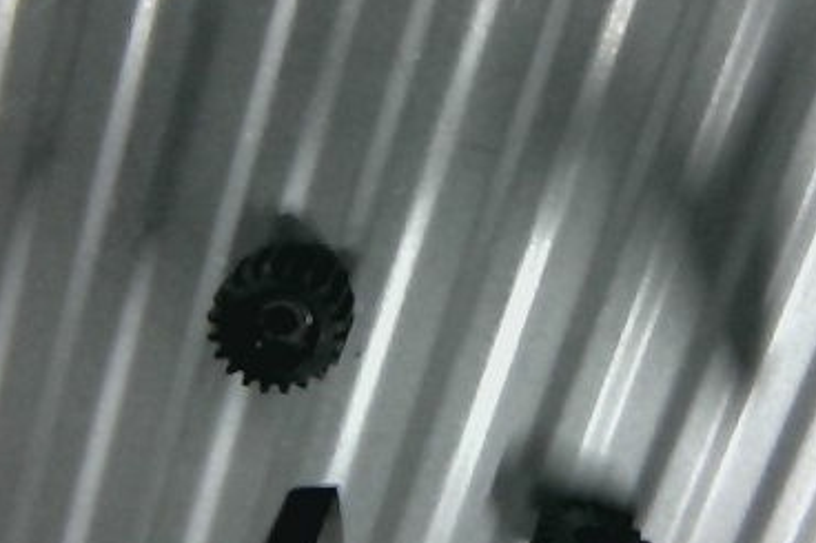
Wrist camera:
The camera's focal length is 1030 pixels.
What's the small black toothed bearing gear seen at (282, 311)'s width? about 2.1 centimeters
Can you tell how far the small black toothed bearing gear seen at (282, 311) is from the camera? about 15.9 centimeters
